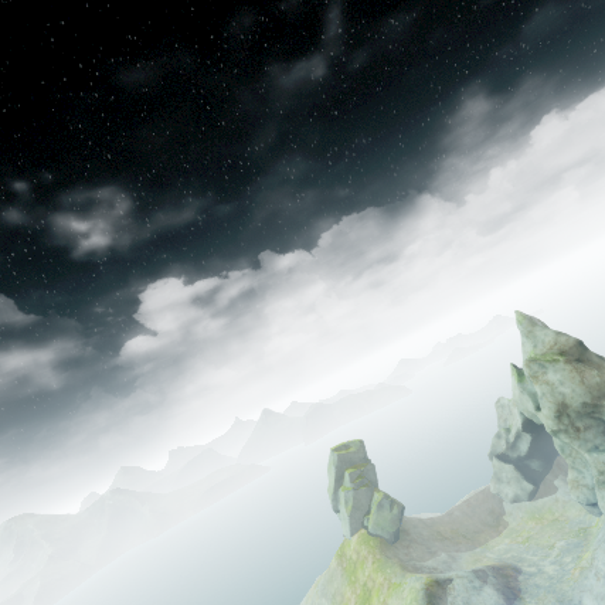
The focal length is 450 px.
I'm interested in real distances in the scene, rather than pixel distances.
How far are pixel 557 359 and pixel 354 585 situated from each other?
46.6 meters

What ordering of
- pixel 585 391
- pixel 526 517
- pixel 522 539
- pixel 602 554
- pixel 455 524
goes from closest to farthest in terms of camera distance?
pixel 602 554 → pixel 585 391 → pixel 522 539 → pixel 526 517 → pixel 455 524

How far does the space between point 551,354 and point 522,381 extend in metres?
8.18

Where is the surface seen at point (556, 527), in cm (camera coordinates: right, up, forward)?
(3865, -3435, 6561)

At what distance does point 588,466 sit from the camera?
5988cm

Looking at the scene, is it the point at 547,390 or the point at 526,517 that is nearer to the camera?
the point at 547,390

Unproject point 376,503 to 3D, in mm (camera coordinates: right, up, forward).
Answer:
(12932, -34750, 76061)

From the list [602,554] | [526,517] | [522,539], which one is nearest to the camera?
[602,554]

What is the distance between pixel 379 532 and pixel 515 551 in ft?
68.0

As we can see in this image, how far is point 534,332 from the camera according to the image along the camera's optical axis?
66631 mm

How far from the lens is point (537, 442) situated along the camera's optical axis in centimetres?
7645

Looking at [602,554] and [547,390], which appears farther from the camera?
[547,390]

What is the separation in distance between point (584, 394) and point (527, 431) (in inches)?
646

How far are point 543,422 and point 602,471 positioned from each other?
9707 mm

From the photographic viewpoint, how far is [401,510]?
74.9m

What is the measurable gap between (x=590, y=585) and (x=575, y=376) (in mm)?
25878

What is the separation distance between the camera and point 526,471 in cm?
7545

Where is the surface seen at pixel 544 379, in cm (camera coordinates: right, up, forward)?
(3527, -1128, 6337)

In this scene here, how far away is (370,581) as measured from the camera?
67.3m

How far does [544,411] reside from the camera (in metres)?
62.6

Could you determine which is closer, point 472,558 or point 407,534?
point 472,558

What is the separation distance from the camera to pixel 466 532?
74.9m

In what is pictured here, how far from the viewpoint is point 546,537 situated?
64.5m
